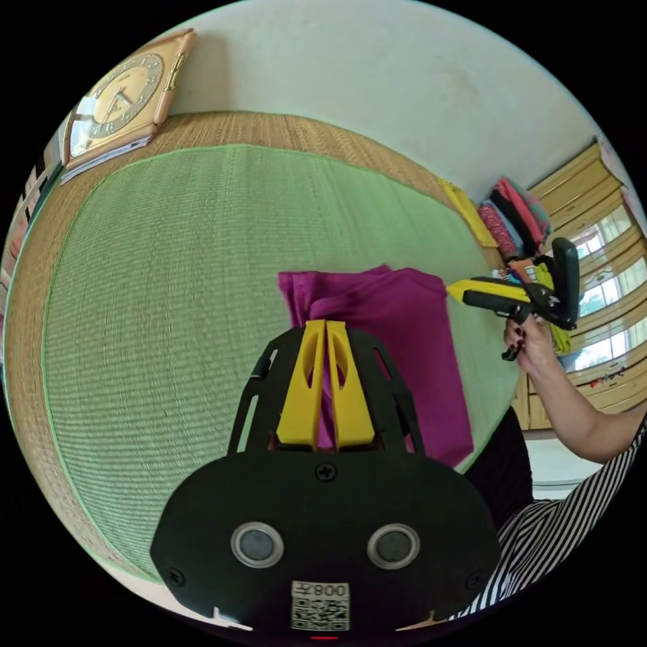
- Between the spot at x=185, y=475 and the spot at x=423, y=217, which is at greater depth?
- The spot at x=423, y=217 is more distant.
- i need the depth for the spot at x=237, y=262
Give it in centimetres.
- 22.5 cm or so.
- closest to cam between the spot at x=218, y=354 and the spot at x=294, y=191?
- Looks like the spot at x=218, y=354.
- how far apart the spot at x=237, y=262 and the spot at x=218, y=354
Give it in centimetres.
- The distance is about 12.1 cm.
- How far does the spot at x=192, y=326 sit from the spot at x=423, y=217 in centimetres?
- roughly 61.8 cm
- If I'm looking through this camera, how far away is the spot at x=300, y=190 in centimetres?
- It's 30.2 cm away.
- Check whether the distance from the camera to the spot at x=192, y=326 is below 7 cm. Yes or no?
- No
